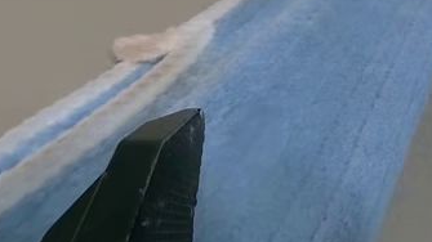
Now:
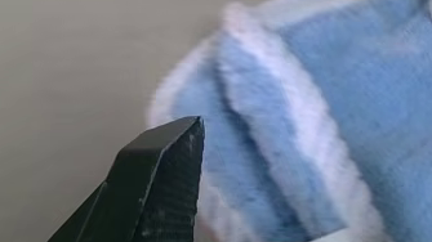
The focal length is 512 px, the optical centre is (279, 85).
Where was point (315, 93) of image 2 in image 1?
hidden
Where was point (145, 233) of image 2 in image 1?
on the gripper
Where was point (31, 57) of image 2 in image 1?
out of view
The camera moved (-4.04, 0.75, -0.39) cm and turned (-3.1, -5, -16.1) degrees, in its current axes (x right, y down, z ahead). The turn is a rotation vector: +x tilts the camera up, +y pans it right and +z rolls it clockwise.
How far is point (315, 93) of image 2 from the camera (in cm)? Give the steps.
Match in image 1: hidden, so can't triangulate
Depth ≈ 13.3 cm
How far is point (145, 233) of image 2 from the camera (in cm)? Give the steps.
Match in image 1: it moves with the camera, so can't triangulate
Depth ≈ 6.8 cm
